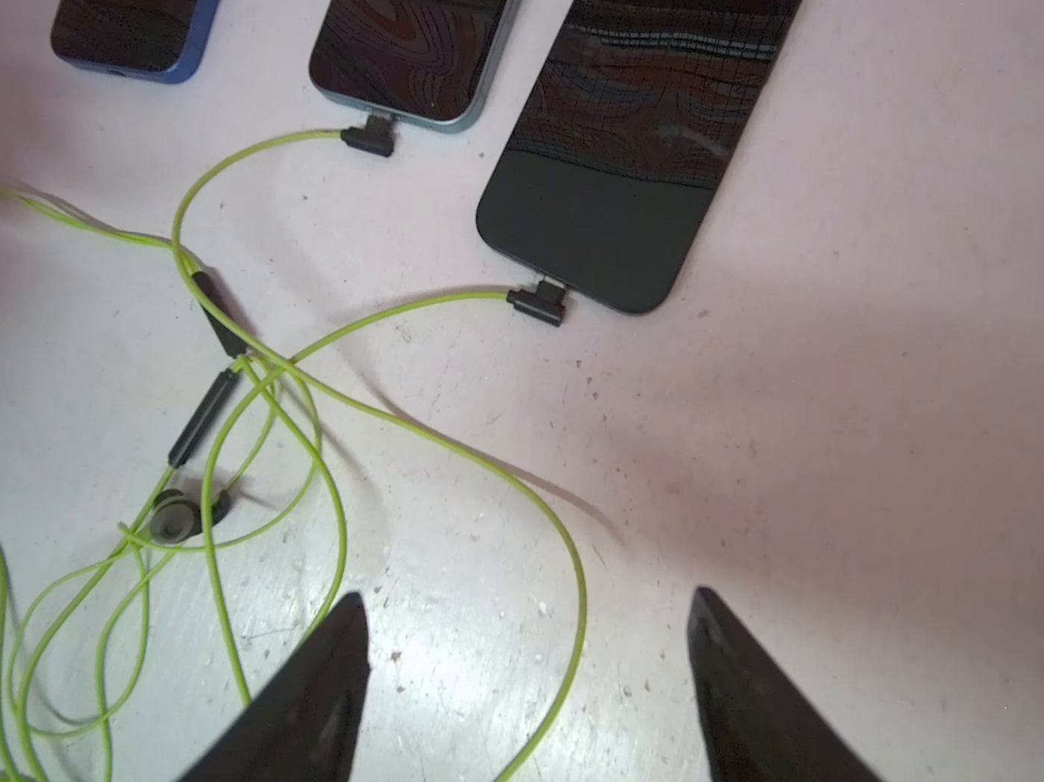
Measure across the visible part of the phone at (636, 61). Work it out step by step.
True span: about 7.2 cm
Opposite edges: (560, 27), (749, 113)
Span in pixels = sqrt((749 - 560)^2 + (113 - 27)^2) = 208 px
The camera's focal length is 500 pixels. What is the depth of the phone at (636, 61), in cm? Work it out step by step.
Distance = focal length * true span / span in pixels = 500 * 7.2 / 208 = 17.3 cm
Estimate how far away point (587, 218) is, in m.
0.171
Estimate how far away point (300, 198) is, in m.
0.196
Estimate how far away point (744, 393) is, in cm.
16.1
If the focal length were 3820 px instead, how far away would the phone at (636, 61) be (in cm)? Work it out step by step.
Distance = focal length * true span / span in pixels = 3820 * 7.2 / 208 = 132.2 cm
